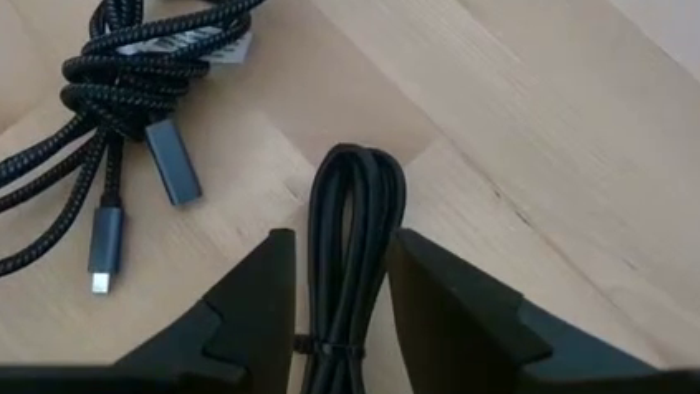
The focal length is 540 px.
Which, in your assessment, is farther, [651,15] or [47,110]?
[651,15]

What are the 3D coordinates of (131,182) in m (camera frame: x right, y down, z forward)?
(-0.084, -0.005, 0.198)

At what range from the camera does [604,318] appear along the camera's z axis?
207 mm

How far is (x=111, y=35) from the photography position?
0.548 feet

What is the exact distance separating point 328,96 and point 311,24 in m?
0.033

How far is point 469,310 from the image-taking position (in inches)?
2.83

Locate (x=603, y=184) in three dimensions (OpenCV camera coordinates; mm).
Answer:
(97, -5, 217)

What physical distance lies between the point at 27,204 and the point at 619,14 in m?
0.253

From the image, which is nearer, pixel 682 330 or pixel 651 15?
pixel 682 330

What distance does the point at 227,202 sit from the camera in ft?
0.659

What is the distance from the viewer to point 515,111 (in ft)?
0.719

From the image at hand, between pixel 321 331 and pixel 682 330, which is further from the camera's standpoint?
pixel 682 330

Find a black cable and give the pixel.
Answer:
(341,219)

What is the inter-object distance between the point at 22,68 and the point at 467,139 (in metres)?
0.182

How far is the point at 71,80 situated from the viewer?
6.97 inches

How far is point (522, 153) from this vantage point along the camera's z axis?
216 millimetres

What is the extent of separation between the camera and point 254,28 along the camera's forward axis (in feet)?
0.706

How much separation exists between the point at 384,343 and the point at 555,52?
0.448ft
